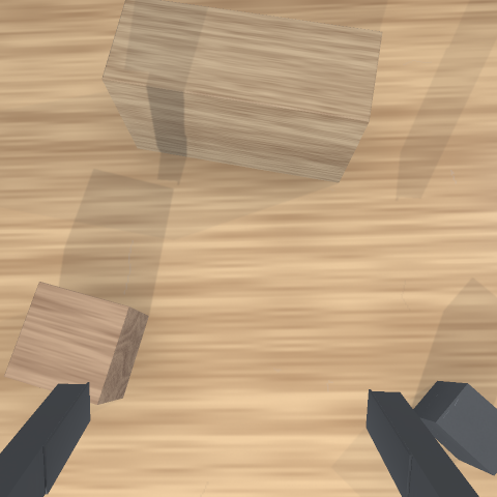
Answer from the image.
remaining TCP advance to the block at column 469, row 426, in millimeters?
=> ~26 millimeters.
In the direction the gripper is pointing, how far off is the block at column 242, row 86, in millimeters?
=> ~50 millimeters.
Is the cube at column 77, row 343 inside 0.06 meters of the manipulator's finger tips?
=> No.
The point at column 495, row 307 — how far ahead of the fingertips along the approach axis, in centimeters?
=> ~7.5 centimeters.
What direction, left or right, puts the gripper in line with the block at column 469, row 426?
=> Right.
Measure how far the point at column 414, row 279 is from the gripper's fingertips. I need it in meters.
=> ~0.126 meters.
